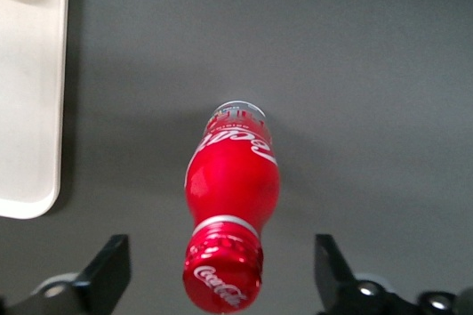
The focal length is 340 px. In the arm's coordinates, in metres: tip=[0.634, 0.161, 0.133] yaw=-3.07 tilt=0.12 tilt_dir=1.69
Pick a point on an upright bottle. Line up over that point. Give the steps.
Upright bottle: pixel (229, 209)
Where the gripper would land: (218, 242)
Gap right in the image ≈ 0.006 m
Gap up in the image ≈ 0.023 m
Image right, in the arm's axes = (cos(yaw), sin(yaw)) = (cos(-3.07), sin(-3.07)) = (-0.997, -0.072)
Image up, in the arm's axes = (-sin(yaw), cos(yaw)) = (0.072, -0.997)
Move = gap right × image right + gap up × image up = 0.006 × (-0.997, -0.072) + 0.023 × (0.072, -0.997) = (-0.004, -0.023) m
Target = tip + move = (0.634, 0.161) + (-0.004, -0.023) = (0.630, 0.138) m
Length of the move = √((-0.004)² + (-0.023)²) = 0.023 m
Lined up before the move (within 0.02 m)? 0.023 ≥ 0.02, so no
